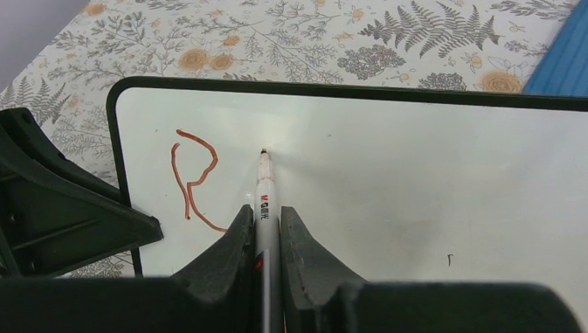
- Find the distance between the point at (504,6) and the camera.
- 46.8 centimetres.
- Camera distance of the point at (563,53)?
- 40.3 centimetres.
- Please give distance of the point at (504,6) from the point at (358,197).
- 41.0 centimetres.
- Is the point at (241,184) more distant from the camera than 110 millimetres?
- Yes.
